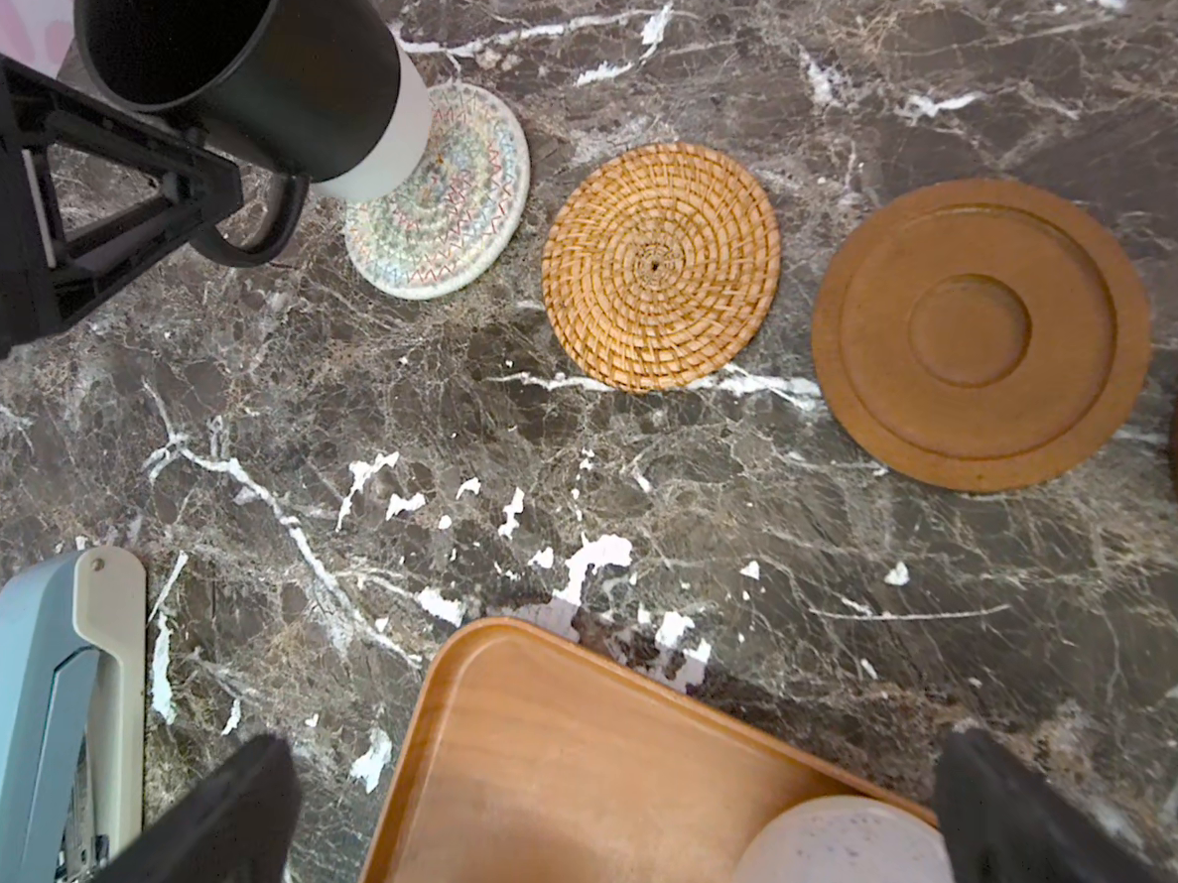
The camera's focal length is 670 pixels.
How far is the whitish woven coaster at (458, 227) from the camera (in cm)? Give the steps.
Real size ≈ 10.5 cm
Edge pixels: (377, 288), (509, 109)
Size in the image = √((509 − 377)² + (288 − 109)²) = 222 px
Depth = focal length × real size ÷ size in the image = 670 × 10.5 ÷ 222 = 31.7 cm
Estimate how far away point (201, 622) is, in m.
0.334
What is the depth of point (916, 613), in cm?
23.9
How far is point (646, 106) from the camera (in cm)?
31.3
